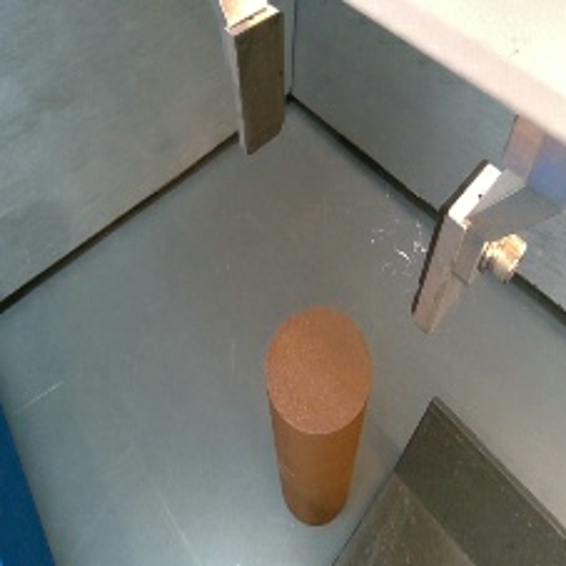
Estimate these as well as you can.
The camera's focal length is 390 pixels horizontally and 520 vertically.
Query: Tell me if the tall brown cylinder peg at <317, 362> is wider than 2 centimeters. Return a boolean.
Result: true
